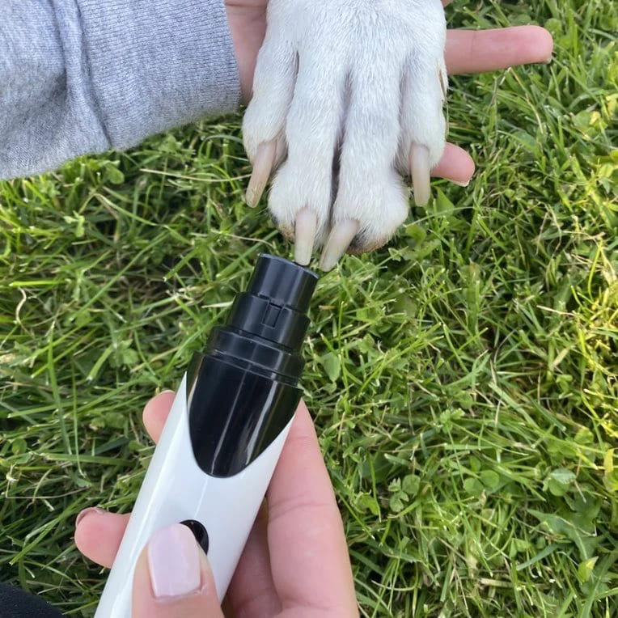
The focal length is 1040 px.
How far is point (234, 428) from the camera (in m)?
0.273
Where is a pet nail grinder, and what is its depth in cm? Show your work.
Location: (225, 429)
Edge pixels: (128, 616), (299, 267)
Size in pixels = sqrt((299 - 128)**2 + (616 - 267)**2) = 389 px
Real size ~ 10.3 cm
Depth = focal length * real size / size in pixels = 1040 * 10.3 / 389 = 27.5 cm
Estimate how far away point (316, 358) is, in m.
0.375
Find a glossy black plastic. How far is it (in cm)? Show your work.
Location: (250, 370)
Edge pixels: (211, 475), (289, 261)
Size in pixels = sqrt((289 - 211)**2 + (475 - 261)**2) = 228 px
Real size ~ 6.0 cm
Depth = focal length * real size / size in pixels = 1040 * 6.0 / 228 = 27.4 cm
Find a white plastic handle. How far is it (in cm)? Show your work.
Location: (184, 503)
Edge pixels: (97, 617), (289, 423)
Size in pixels = sqrt((289 - 97)**2 + (617 - 423)**2) = 273 px
Real size ~ 7.3 cm
Depth = focal length * real size / size in pixels = 1040 * 7.3 / 273 = 27.8 cm
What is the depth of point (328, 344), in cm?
37.7
